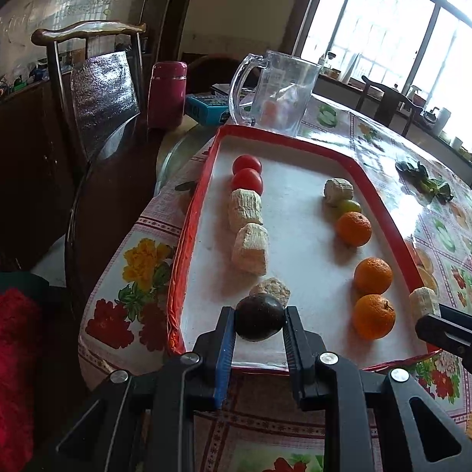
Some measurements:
From this camera angle, which side of the green fruit at pixel (347, 205) should you search to find the dark round fruit at pixel (260, 315): right or left? Left.
In image coordinates where x increases rightward, what sign, positive or negative, does the horizontal displacement from the dark round fruit at pixel (260, 315) to the green fruit at pixel (347, 205) have? Positive.
Suppose the red-rimmed white tray at pixel (309, 259) gets flicked horizontally so it leaves the picture as soon as possible. Does it go left or right? Right.
